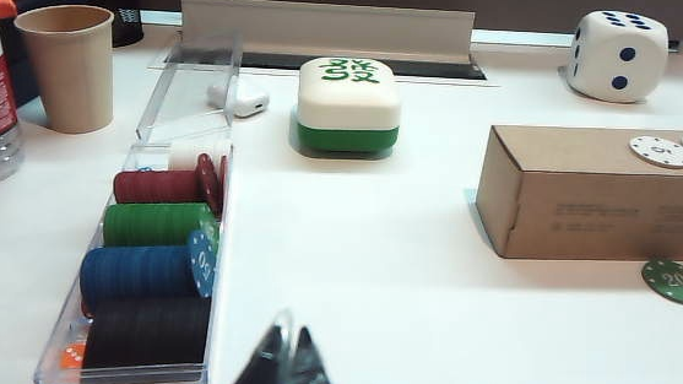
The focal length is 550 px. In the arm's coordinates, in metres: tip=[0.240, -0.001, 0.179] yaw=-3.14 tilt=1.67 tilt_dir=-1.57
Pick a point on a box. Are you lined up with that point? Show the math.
Box: pixel (564, 193)
Where the gripper would land, going straight down: below the picture
Gap right in the picture ~ 0.148 m
Gap up in the picture ~ 0.231 m
Picture right, in the arm's axes = (cos(yaw), sin(yaw)) = (cos(-3.14), sin(-3.14)) = (-1.000, -0.002)
Picture up, in the arm's axes = (-sin(yaw), cos(yaw)) = (0.002, -1.000)
Move = gap right * picture right + gap up * picture up = 0.148 * (-1.000, -0.002) + 0.231 * (0.002, -1.000) = (-0.148, -0.231) m
Target = tip + move = (0.240, -0.001) + (-0.148, -0.231) = (0.092, -0.232) m
Distance to move = sqrt((-0.148)**2 + (-0.231)**2) = 0.274 m
Lined up (within 0.02 m)? 0.274 >= 0.02, so no
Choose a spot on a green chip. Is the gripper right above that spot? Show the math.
Green chip: pixel (667, 277)
Where the gripper would land, going straight down: below the picture
Gap right in the picture ~ 0.219 m
Gap up in the picture ~ 0.220 m
Picture right, in the arm's axes = (cos(yaw), sin(yaw)) = (cos(-3.14), sin(-3.14)) = (-1.000, -0.002)
Picture up, in the arm's axes = (-sin(yaw), cos(yaw)) = (0.002, -1.000)
Move = gap right * picture right + gap up * picture up = 0.219 * (-1.000, -0.002) + 0.220 * (0.002, -1.000) = (-0.219, -0.220) m
Target = tip + move = (0.240, -0.001) + (-0.219, -0.220) = (0.021, -0.221) m
Distance to move = sqrt((-0.219)**2 + (-0.220)**2) = 0.310 m
Lined up (within 0.02 m)? 0.310 >= 0.02, so no
